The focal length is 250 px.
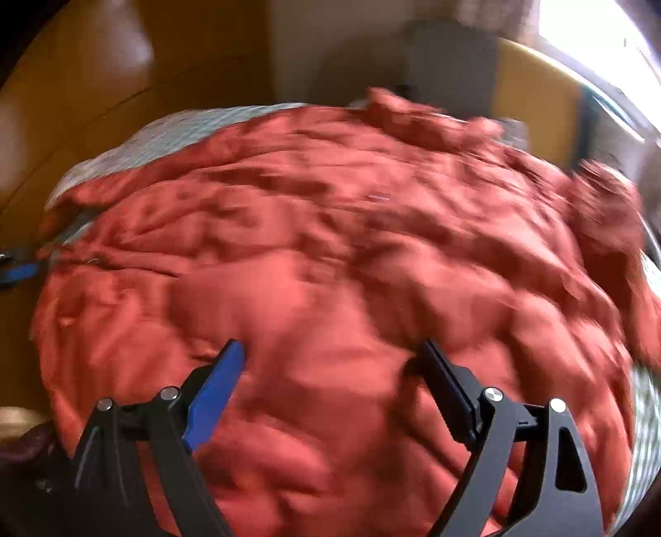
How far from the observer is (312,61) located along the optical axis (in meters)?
1.128

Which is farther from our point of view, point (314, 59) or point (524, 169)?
point (314, 59)

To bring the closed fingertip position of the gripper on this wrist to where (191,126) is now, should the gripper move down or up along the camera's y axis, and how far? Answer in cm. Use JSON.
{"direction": "up", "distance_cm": 46.6}

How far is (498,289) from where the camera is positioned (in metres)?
0.125

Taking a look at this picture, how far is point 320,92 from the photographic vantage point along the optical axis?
1.268 meters

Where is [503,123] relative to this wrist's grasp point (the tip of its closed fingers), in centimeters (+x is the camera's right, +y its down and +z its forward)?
(66.8, -62.8, 53.9)

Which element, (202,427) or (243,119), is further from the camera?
(243,119)

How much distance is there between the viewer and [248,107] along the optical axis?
0.609 m

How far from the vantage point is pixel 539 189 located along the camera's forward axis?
0.236 meters

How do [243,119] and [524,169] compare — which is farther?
[243,119]

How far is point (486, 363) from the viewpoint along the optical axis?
0.347ft

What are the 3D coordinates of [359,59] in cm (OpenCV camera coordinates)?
(17.0, -120.4, 101.5)

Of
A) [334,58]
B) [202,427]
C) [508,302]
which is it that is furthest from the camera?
[334,58]

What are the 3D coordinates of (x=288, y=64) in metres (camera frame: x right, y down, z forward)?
(-0.252, -1.357, 1.190)

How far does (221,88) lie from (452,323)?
1393 mm

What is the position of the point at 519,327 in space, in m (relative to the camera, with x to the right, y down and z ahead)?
(0.103, 0.027, 0.107)

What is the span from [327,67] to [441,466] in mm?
1682

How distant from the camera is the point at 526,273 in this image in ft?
0.417

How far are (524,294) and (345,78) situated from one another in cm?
153.6

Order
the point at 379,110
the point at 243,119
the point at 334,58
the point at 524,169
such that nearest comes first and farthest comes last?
the point at 524,169
the point at 379,110
the point at 243,119
the point at 334,58

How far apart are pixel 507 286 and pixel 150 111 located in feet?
3.960

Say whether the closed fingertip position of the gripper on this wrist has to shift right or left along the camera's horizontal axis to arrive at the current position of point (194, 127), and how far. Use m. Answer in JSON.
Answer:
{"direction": "left", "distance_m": 0.370}

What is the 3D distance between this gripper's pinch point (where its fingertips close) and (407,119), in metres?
0.411

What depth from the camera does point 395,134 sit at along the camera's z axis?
357 mm

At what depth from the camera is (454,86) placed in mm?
747

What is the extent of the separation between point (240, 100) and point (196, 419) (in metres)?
1.495

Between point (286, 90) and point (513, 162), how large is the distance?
62.82 inches
